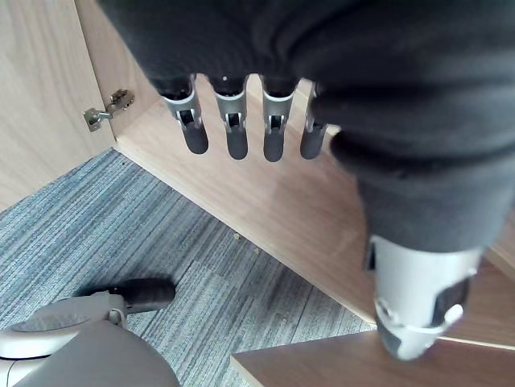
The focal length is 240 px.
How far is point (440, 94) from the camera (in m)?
0.036
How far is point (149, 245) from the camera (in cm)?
55.5
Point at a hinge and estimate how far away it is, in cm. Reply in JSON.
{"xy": [122, 98], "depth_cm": 46.0}
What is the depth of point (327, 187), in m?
0.697
